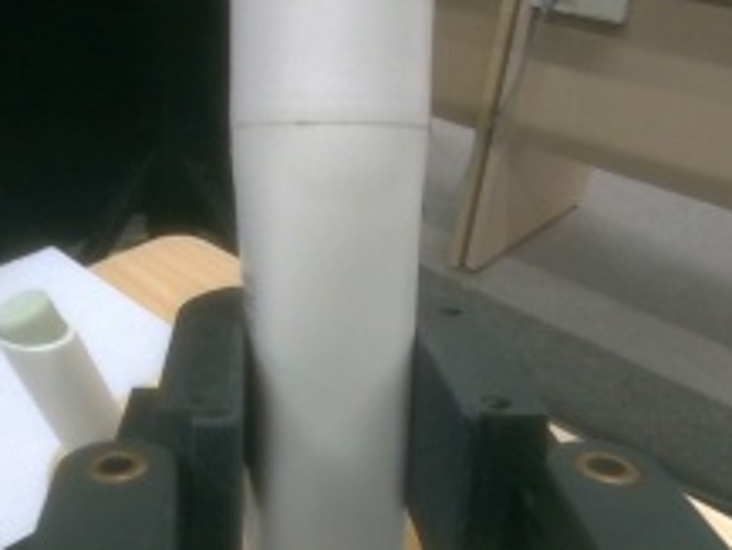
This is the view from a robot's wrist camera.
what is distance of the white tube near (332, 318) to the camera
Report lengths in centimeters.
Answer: I'd estimate 9 cm.
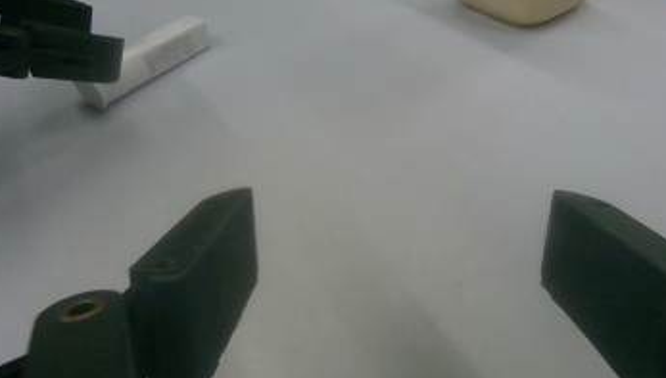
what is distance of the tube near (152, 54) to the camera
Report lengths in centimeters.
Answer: I'd estimate 27 cm.
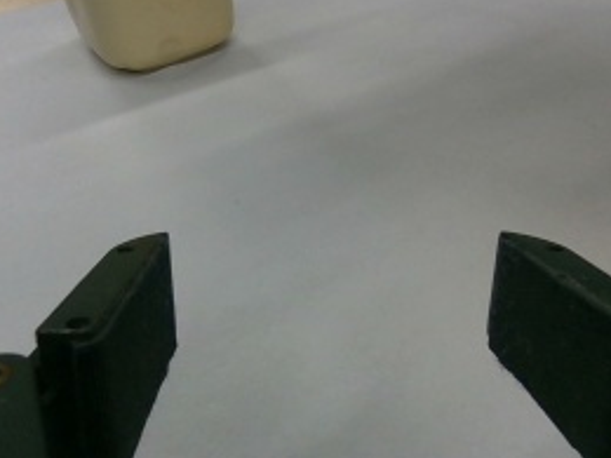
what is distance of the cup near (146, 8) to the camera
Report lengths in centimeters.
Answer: I'd estimate 26 cm.
